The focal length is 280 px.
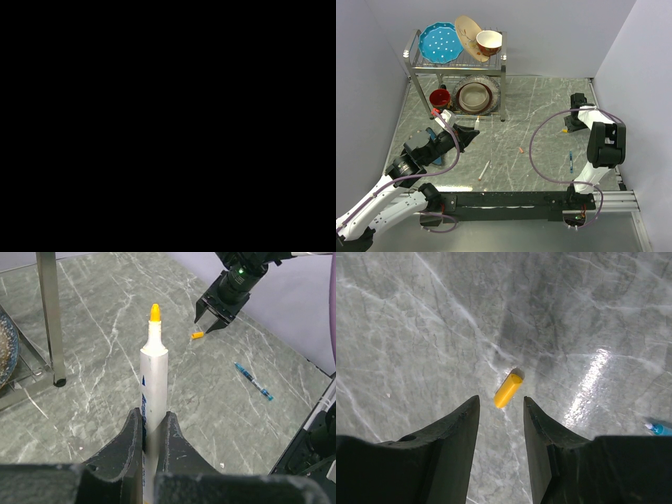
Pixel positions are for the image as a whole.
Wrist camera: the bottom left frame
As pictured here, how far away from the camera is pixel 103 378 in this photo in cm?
53.9

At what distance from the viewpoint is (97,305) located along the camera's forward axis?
66.1cm

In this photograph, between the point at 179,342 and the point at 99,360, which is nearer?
the point at 99,360

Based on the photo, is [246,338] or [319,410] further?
[246,338]

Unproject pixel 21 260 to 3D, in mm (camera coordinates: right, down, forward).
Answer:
(-353, -285, 673)

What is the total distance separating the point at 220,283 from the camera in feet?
1.863

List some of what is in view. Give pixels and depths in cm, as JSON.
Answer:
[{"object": "white-barrelled pen", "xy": [154, 366], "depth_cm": 12.0}]

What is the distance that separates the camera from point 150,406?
0.417 feet

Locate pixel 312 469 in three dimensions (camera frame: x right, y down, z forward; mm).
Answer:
(273, 173, 517)

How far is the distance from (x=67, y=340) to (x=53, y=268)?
0.824 feet

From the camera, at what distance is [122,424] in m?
0.490

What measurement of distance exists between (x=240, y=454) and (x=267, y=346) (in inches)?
13.34

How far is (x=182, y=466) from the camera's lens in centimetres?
7.7

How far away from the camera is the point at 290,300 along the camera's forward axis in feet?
2.459

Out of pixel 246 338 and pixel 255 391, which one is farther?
pixel 246 338

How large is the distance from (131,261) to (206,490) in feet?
2.830

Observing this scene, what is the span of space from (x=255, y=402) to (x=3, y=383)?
0.479 meters

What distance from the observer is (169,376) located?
58.5 centimetres
